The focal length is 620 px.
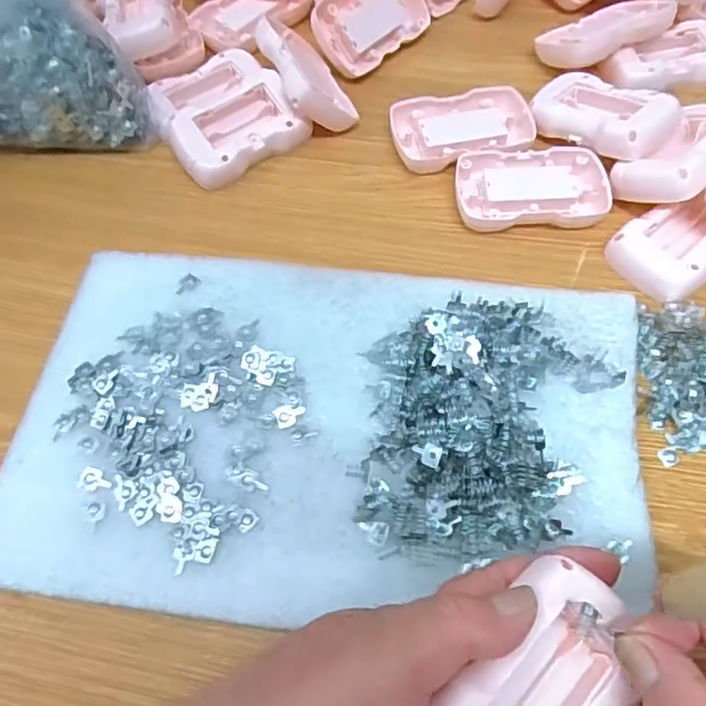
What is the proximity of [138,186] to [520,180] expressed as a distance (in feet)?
0.80

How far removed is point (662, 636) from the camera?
0.631 feet

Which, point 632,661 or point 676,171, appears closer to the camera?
point 632,661

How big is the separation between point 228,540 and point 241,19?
1.238ft

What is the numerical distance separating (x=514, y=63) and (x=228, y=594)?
16.06 inches

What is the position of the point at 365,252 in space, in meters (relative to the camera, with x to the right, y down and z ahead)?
(0.007, -0.060, 0.367)

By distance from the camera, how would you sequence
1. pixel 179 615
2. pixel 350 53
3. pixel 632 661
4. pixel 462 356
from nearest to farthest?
pixel 632 661
pixel 179 615
pixel 462 356
pixel 350 53

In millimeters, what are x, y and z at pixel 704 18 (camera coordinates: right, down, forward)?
(258, -245, 453)

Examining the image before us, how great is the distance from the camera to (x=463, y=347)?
0.30m

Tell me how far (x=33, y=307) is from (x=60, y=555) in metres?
0.15

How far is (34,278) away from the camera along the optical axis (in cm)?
36.8

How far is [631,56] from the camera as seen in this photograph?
423mm

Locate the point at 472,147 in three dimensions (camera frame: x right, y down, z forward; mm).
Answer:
(75, -129, 389)

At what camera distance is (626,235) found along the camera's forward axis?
34.8 cm

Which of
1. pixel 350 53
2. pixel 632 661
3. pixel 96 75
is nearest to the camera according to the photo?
pixel 632 661

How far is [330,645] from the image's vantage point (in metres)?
0.18

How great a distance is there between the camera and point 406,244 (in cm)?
37.1

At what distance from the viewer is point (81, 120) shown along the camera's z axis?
15.32 inches

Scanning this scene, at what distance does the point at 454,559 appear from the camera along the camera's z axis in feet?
0.89

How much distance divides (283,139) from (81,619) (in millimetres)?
296

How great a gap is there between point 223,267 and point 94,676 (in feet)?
0.69

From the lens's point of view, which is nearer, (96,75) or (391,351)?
(391,351)
